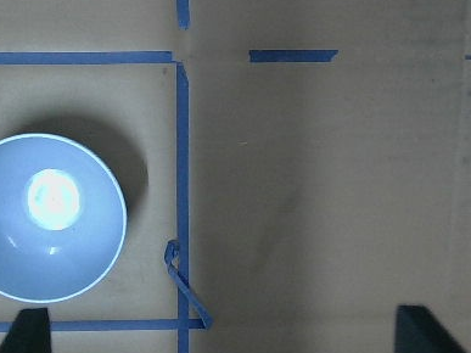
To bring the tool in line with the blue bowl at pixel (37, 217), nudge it left.
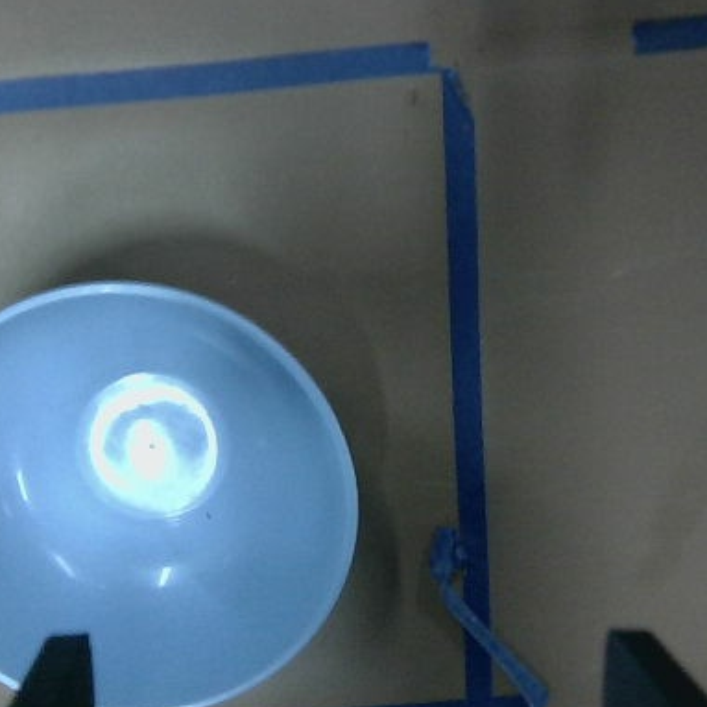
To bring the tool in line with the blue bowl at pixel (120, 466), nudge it left.
